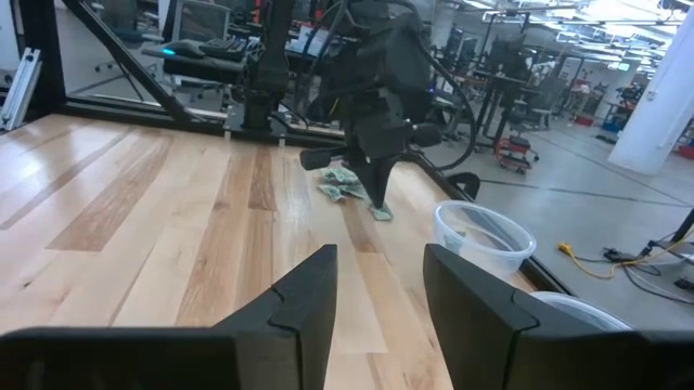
Operator: Distance between the point at (631, 154) and the point at (260, 262) please
A. 522.1 centimetres B. 336.2 centimetres C. 216.5 centimetres D. 810.7 centimetres
Robot: A.
Operator: As seen in the photo, which lies farther from the camera: the point at (476, 372) or the point at (631, 154)?
A. the point at (631, 154) B. the point at (476, 372)
Robot: A.
Operator: ok so the point at (201, 246) and the point at (620, 24), which one is further away from the camera in this shot
A. the point at (201, 246) B. the point at (620, 24)
Robot: B.
Operator: Report the depth value at the point at (505, 52).
A. 438.6 centimetres B. 287.5 centimetres
Robot: A.
Operator: Looking at this photo, what's the depth of the point at (260, 262)?
A. 37.1 centimetres B. 18.3 centimetres
Robot: A.
Operator: Estimate the distance from the camera to the point at (388, 304).
A. 61.3 centimetres B. 35.2 centimetres C. 106.7 centimetres D. 185.8 centimetres
Robot: B.
